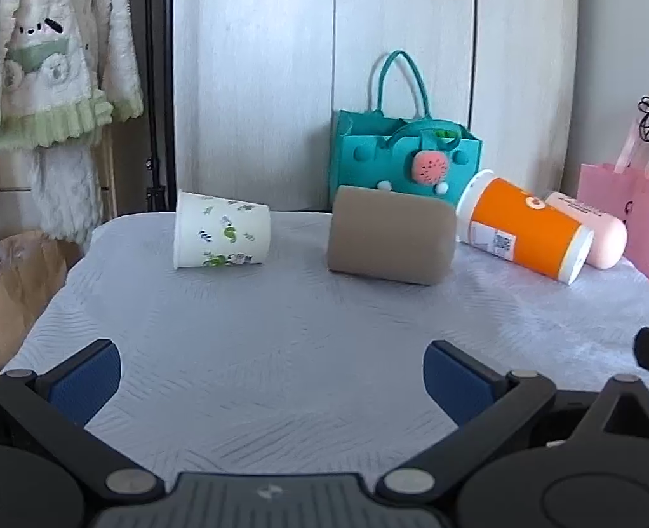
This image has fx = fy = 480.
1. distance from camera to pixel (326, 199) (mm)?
1067 mm
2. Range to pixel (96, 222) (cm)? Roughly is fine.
99 cm
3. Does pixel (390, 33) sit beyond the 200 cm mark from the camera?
no
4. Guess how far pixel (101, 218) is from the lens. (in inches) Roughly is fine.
40 in
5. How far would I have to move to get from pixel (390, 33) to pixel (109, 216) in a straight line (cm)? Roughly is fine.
79 cm
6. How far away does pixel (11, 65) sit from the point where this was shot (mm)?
516 mm
